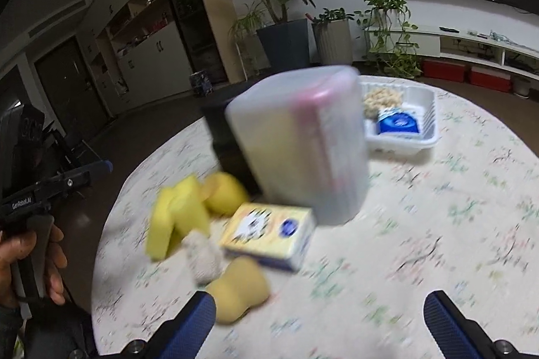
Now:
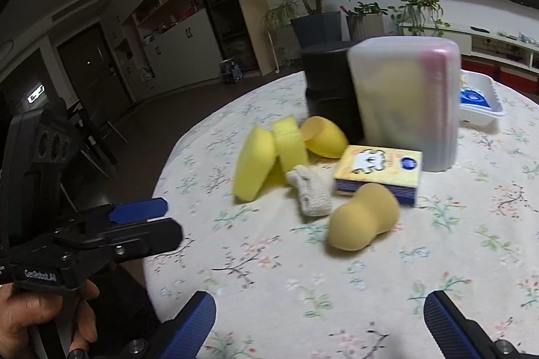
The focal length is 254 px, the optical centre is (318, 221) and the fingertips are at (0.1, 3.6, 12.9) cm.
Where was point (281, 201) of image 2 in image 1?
[184, 262]
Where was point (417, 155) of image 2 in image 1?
[303, 214]
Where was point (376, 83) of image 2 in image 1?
[256, 139]
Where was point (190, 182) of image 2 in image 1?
[125, 233]
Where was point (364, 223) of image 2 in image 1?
[228, 301]
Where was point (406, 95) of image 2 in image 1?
[285, 151]
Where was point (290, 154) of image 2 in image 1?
[185, 219]
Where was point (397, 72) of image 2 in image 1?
[273, 127]
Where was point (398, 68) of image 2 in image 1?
[274, 122]
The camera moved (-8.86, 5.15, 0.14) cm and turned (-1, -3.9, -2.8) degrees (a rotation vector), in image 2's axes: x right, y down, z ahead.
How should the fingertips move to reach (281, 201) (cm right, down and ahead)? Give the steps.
In image 1: (184, 262)
Lens distortion: too large to triangulate
Depth: about 24.5 cm
Right of the camera = (x - centre x) * depth / focal length = (281 - 318) * 24.5 / 254 = -3.6 cm
Down from the camera = (y - centre y) * depth / focal length = (201 - 221) * 24.5 / 254 = -1.9 cm
Offset = (right, down, depth) - fingertips = (-3.6, -1.9, 24.5) - (0.1, 3.6, 12.9) = (-3.7, -5.5, 11.6) cm
Between the fingers? no
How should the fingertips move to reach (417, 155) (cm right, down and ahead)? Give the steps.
In image 1: (303, 214)
Lens distortion: too large to triangulate
Depth: about 21.4 cm
Right of the camera: about 9.0 cm
Down from the camera: about -6.1 cm
Offset = (right, down, depth) - fingertips = (9.0, -6.1, 21.4) - (0.1, 3.6, 12.9) = (8.9, -9.7, 8.5) cm
Between the fingers? no
